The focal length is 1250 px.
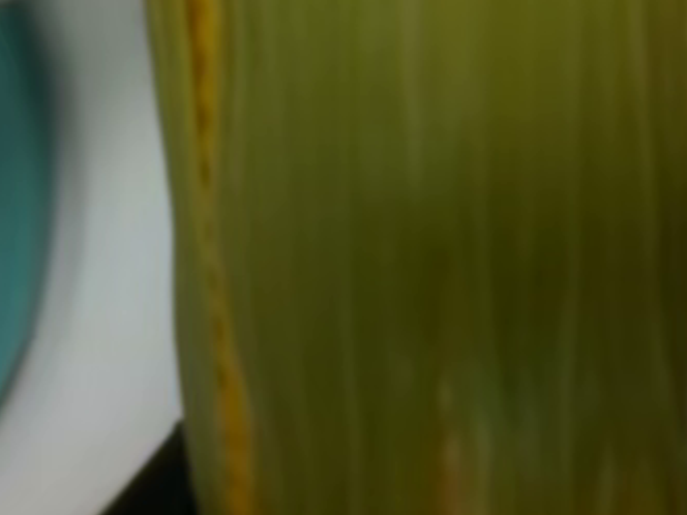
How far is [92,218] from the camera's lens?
0.230 m

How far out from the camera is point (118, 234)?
229 mm

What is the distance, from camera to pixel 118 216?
8.98 inches

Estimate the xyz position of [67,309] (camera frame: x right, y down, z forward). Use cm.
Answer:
(-5.1, 0.9, 23.6)

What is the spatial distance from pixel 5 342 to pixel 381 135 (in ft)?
0.598

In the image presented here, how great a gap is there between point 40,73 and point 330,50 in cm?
16.3

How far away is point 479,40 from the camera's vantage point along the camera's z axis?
0.071 metres

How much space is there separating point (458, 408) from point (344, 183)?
0.016 m

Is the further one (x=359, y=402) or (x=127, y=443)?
(x=127, y=443)

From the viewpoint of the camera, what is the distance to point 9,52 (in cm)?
22.6

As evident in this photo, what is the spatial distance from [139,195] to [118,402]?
4.0 centimetres

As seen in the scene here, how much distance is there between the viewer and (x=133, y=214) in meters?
0.227

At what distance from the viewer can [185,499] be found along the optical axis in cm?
9.2

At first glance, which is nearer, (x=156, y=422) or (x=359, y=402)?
(x=359, y=402)

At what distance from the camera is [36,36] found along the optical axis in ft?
0.735

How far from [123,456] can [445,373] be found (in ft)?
0.560

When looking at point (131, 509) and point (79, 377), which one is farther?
point (79, 377)

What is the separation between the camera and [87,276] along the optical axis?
0.765 ft

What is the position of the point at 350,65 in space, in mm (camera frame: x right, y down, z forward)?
(0, -11, 72)

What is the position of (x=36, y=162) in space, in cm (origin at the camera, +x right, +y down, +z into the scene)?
(-5.6, -1.7, 23.1)
